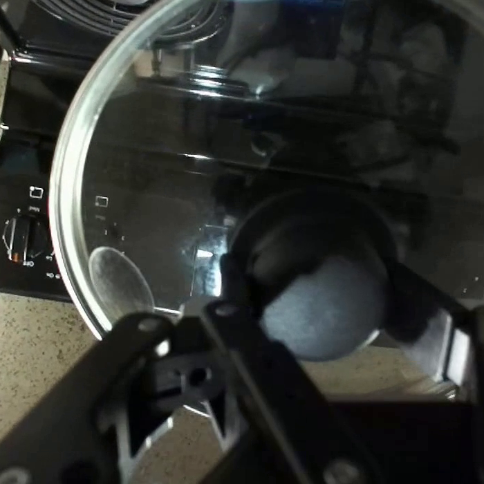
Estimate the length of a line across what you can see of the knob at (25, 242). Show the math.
Physical span ~ 5.9 cm
Opposite edges: (25, 214), (25, 265)
Span in pixels = 265 - 214 = 51 px
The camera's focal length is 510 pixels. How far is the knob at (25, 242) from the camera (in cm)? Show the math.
Depth = focal length * physical span / span in pixels = 510 * 5.9 / 51 = 59.0 cm
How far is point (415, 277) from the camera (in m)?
0.146
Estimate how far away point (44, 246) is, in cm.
58.8
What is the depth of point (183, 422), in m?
0.700
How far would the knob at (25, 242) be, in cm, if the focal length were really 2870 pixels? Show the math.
Depth = focal length * physical span / span in pixels = 2870 * 5.9 / 51 = 332.0 cm
